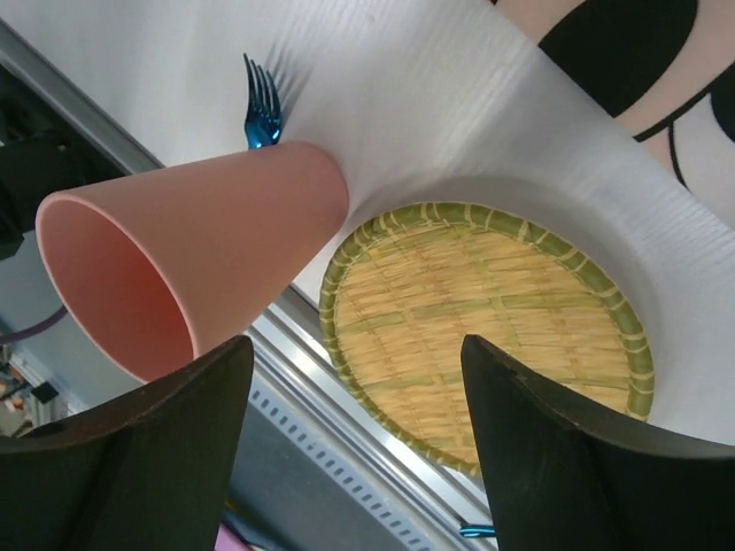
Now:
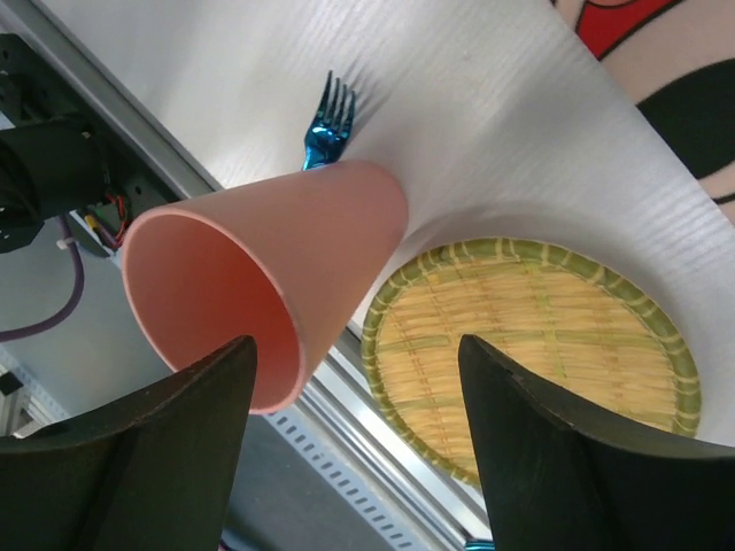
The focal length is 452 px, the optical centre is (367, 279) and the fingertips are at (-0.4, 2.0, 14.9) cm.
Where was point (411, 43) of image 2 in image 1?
[319, 16]
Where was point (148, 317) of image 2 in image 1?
[80, 310]
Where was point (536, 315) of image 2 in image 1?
[480, 281]
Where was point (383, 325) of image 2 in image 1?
[337, 305]
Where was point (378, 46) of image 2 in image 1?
[291, 24]
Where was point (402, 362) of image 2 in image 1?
[363, 342]
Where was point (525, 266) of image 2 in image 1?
[455, 231]
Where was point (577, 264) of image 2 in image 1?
[501, 222]
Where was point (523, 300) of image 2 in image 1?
[463, 267]
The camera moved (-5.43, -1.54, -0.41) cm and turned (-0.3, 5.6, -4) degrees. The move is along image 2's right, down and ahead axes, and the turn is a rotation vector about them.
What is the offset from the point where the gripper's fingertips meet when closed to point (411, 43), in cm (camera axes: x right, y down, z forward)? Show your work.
Match in image 1: (319, 16)
Lens distortion: small
With the camera's turn undone = (319, 16) rotated by (0.3, -5.6, 4) degrees = (293, 5)
Parallax in x = 293 - 411 = -118 px
Pixels from centre = 293 - 367 = -74 px
Depth = (focal length * move right - pixels from centre * move ahead) / parallax = (452 * (-5.43) - (-74) * (-0.41)) / (-118) = (-2454.36 - 30.34) / (-118) = -2484.7 / (-118) = 21.1 cm
Right of the camera = (x - centre x) * depth / focal length = (411 - 367) * 21.1 / 452 = 2.1 cm
Down from the camera = (y - centre y) * depth / focal length = (43 - 279) * 21.1 / 452 = -11.0 cm
From the fingertips = (right, down, depth) - fingertips = (2.1, -11.0, 21.1) - (-0.4, 2.0, 14.9) = (2.5, -13.0, 6.2) cm
If I closed now, would that point be between the fingertips? no
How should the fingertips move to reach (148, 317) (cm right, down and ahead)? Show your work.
Match in image 1: (80, 310)
Lens distortion: small
With the camera's turn undone = (80, 310) rotated by (0.3, -5.6, 4) degrees = (12, 287)
Parallax in x = 12 - 148 = -136 px
Pixels from centre = 12 - 367 = -355 px
Depth = (focal length * move right - pixels from centre * move ahead) / parallax = (452 * (-5.43) - (-355) * (-0.41)) / (-136) = (-2454.36 - 145.55) / (-136) = -2599.91 / (-136) = 19.1 cm
Right of the camera = (x - centre x) * depth / focal length = (148 - 367) * 19.1 / 452 = -9.3 cm
Down from the camera = (y - centre y) * depth / focal length = (317 - 279) * 19.1 / 452 = 1.6 cm
From the fingertips = (right, down, depth) - fingertips = (-9.3, 1.6, 19.1) - (-0.4, 2.0, 14.9) = (-8.9, -0.4, 4.2) cm
If I closed now, would that point be between the fingertips? no
